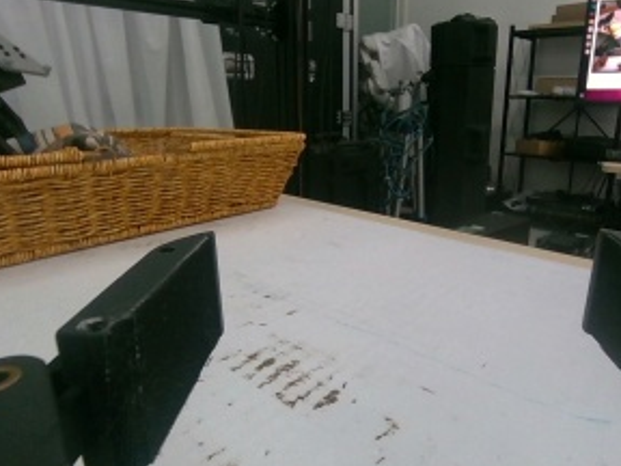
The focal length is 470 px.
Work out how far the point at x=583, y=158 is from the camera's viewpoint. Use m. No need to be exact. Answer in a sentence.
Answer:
From the lens, the point at x=583, y=158 is about 2.53 meters away.
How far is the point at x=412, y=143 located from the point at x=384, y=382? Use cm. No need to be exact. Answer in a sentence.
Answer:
The Euclidean distance from the point at x=412, y=143 to the point at x=384, y=382 measures 231 centimeters.
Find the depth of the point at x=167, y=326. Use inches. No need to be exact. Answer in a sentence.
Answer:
Along the camera's viewing axis, the point at x=167, y=326 is 3 inches out.
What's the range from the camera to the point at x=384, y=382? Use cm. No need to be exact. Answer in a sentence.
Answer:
The z-distance from the camera to the point at x=384, y=382 is 23 centimeters.
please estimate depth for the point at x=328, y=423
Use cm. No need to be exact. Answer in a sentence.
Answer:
Looking through the camera, the point at x=328, y=423 is about 20 centimeters away.
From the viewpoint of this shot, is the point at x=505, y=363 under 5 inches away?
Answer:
nope
